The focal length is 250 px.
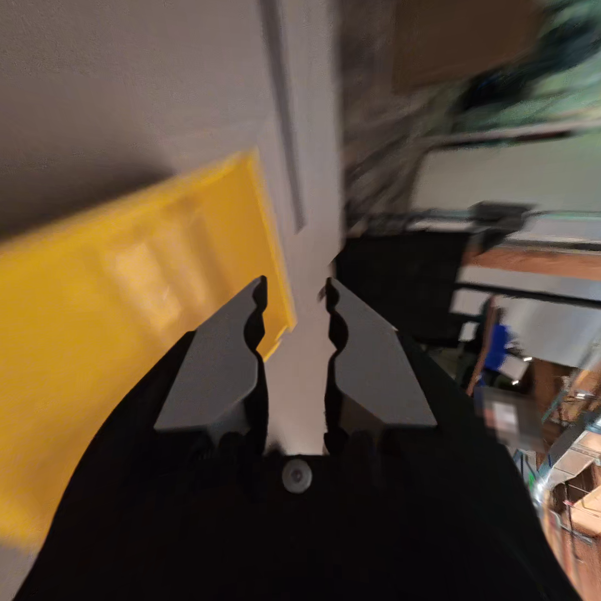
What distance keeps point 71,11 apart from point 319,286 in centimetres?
54.0

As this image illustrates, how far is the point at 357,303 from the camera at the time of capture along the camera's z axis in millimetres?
109

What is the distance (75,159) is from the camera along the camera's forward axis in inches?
8.09

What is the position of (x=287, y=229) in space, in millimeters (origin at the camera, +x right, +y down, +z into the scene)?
(-24, -128, 454)

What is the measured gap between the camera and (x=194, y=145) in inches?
11.06

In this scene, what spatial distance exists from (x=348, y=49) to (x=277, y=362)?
2114 millimetres

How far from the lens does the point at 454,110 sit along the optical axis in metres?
4.25

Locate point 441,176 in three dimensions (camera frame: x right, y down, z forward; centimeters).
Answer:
(205.0, -180.4, 367.4)

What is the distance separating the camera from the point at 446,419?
6.4 cm

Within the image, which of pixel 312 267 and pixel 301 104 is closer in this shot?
pixel 301 104

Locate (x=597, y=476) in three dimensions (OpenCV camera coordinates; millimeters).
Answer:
(4498, 2660, 3816)

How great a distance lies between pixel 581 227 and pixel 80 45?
14.502ft

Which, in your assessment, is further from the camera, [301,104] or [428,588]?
[301,104]

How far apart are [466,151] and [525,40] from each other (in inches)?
84.03

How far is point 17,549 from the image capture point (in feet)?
0.76

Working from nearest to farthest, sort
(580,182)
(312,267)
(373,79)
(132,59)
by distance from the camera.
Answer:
(132,59)
(312,267)
(373,79)
(580,182)

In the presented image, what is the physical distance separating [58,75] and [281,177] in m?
0.27

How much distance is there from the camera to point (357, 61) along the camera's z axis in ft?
5.79

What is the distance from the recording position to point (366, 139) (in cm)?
216.9

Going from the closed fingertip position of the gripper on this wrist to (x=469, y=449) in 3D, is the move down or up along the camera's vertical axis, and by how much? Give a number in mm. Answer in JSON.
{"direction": "down", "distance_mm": 47}

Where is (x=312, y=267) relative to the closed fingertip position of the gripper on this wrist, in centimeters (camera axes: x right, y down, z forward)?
(2.9, -6.1, 41.4)

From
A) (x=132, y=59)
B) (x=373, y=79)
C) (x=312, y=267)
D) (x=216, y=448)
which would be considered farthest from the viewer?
(x=373, y=79)

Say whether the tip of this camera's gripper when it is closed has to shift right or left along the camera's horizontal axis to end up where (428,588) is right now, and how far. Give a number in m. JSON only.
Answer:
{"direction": "right", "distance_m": 0.021}

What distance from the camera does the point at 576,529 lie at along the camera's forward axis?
158.02 inches

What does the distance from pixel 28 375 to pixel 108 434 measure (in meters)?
0.23

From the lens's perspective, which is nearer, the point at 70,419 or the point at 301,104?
the point at 70,419

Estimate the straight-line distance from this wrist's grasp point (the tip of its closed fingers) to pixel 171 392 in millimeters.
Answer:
97
